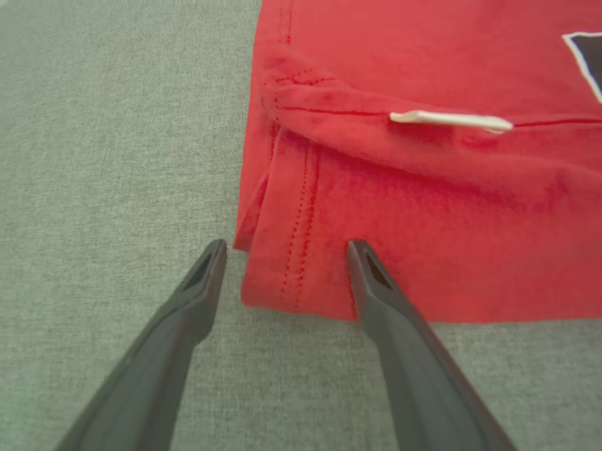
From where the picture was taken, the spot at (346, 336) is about 100 millimeters away.
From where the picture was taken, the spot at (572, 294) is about 97 millimeters away.
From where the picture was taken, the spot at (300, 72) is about 116 millimeters away.
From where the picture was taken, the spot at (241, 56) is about 150 millimeters away.
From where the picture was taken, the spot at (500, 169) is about 105 millimeters away.
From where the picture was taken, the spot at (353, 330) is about 101 millimeters away.
